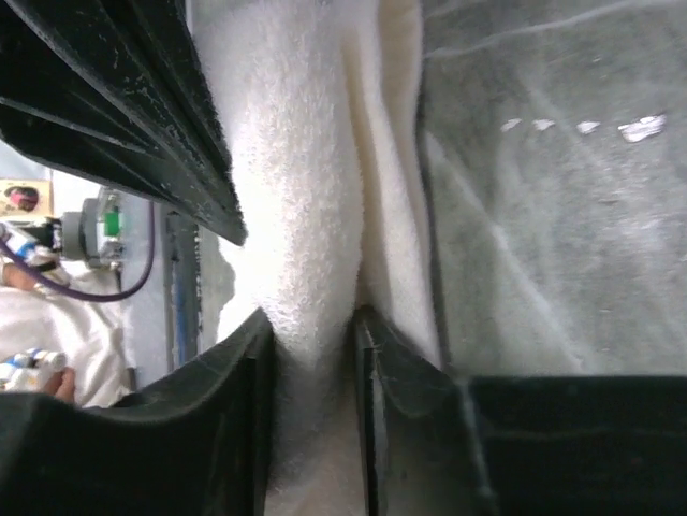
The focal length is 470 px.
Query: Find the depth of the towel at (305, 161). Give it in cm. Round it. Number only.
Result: 12
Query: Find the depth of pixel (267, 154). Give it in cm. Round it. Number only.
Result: 12
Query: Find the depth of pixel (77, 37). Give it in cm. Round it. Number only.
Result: 10
